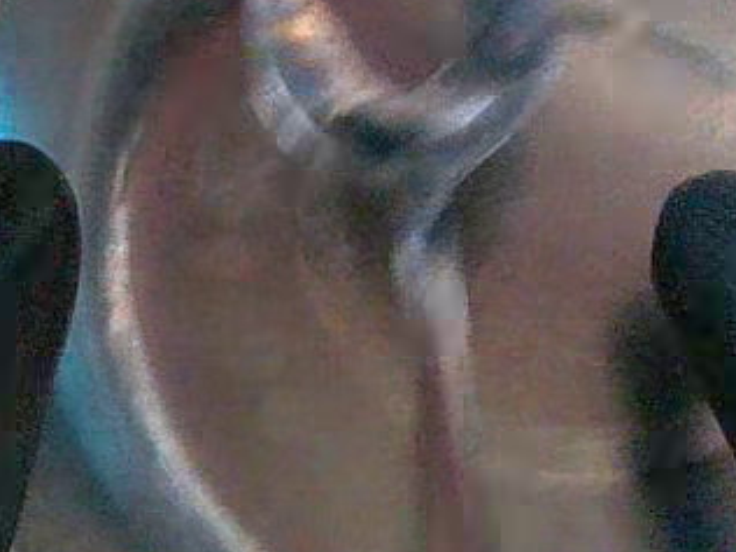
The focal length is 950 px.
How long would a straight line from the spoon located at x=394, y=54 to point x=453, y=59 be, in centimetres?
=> approximately 0.7 centimetres
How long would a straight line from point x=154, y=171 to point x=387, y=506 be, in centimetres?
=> approximately 5.6 centimetres
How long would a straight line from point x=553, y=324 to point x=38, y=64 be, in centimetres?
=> approximately 8.0 centimetres
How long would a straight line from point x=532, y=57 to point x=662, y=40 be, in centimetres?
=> approximately 4.5 centimetres
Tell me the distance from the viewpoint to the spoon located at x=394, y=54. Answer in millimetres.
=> approximately 117 millimetres
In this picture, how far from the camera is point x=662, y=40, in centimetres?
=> approximately 15.3 centimetres
